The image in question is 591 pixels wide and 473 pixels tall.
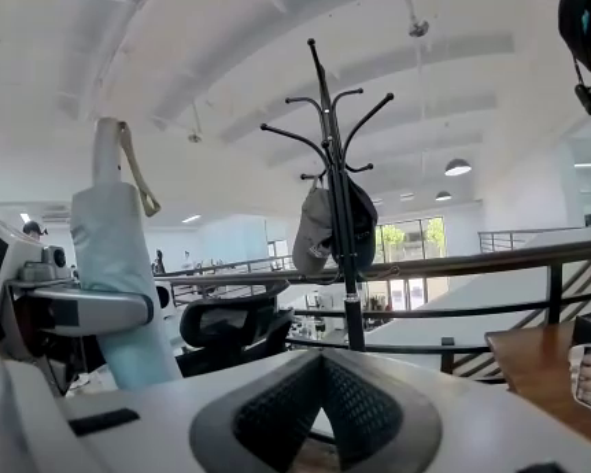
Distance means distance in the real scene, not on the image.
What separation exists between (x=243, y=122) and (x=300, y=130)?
123.1 centimetres

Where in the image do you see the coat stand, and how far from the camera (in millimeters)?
[339, 180], 531 millimeters

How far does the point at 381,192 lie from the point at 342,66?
4.226 meters

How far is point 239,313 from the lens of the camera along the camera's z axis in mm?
500

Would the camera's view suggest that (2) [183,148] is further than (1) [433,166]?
No

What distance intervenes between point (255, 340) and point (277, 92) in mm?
3743

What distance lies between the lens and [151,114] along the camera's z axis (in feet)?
9.572

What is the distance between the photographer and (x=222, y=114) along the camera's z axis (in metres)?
3.337

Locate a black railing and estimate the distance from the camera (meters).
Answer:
(498, 268), 0.561 meters

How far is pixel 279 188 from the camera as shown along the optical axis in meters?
5.808

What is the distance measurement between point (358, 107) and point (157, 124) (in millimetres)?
3613

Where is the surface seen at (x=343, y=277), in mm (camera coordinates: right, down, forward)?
(129, 111, 541)

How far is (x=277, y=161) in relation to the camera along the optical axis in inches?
208.47

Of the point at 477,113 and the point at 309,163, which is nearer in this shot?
the point at 477,113

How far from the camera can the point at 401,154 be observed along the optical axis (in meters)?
4.567

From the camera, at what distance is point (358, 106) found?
3430 mm

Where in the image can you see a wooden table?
(565,368)

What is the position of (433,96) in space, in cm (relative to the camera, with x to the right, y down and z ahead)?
(238.2, -257.5, 286.5)

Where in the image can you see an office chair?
(222,317)

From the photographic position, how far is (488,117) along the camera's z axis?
9.405 ft

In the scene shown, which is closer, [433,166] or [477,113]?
[477,113]
